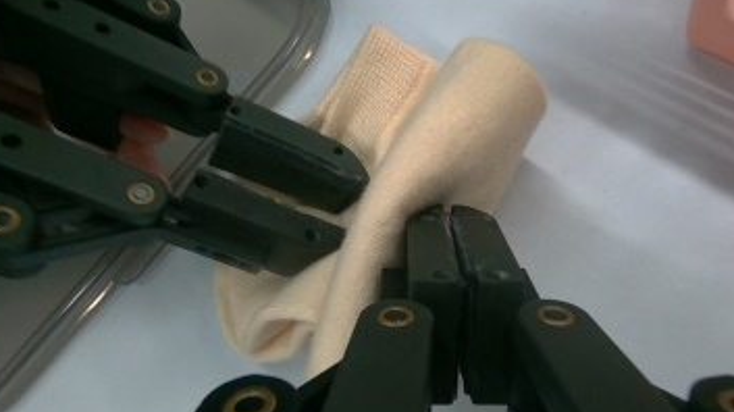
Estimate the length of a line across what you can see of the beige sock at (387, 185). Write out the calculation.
Real span ≈ 8.8 cm
Opposite edges: (280, 359), (477, 41)
Span in the image = sqrt((477 - 280)^2 + (359 - 41)^2) = 374 px
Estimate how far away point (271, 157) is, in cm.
11.6
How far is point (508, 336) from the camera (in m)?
0.069
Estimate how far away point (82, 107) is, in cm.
11.8
